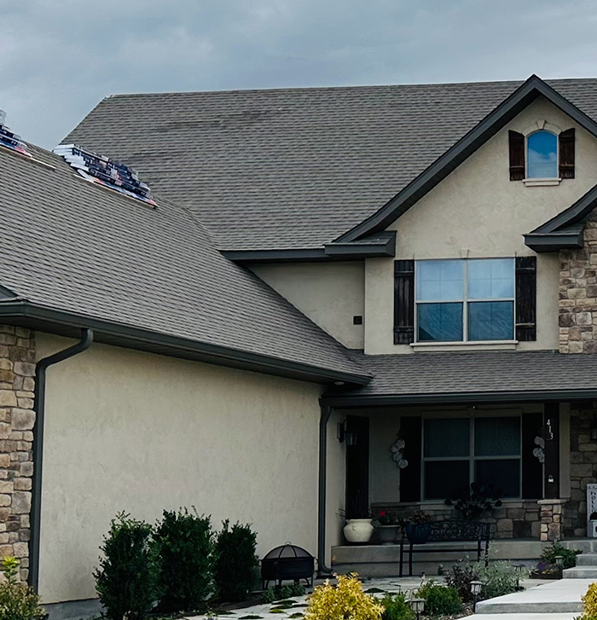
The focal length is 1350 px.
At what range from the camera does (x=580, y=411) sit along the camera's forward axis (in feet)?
70.3

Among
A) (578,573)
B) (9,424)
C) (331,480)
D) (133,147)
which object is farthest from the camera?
(133,147)

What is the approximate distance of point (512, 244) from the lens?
22.1 meters

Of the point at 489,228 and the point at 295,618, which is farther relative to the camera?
the point at 489,228

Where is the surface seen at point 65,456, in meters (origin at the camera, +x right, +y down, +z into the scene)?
(-2.54, 1.60, 14.73)

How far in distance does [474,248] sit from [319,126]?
5.69 metres

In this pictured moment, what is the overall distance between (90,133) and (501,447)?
435 inches

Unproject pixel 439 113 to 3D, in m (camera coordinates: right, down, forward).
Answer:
(2.74, -3.81, 26.25)

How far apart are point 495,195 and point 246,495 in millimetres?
6938

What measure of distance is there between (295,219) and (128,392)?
8.60 metres

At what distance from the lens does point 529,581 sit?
18078 millimetres

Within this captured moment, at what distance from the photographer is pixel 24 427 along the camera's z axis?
14.0 metres

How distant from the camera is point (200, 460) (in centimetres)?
1767

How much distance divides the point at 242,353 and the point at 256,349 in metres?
0.69

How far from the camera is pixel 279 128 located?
26828 mm

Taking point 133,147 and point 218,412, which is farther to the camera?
point 133,147

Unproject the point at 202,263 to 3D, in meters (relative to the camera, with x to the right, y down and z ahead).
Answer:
(-1.50, -0.72, 21.14)

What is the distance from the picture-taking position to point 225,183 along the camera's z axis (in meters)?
25.4

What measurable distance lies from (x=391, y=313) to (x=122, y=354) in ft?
24.5

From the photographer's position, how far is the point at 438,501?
21.9 m

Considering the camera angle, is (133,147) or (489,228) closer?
(489,228)

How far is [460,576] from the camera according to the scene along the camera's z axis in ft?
52.6

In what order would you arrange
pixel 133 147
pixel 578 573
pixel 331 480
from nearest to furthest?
pixel 578 573, pixel 331 480, pixel 133 147
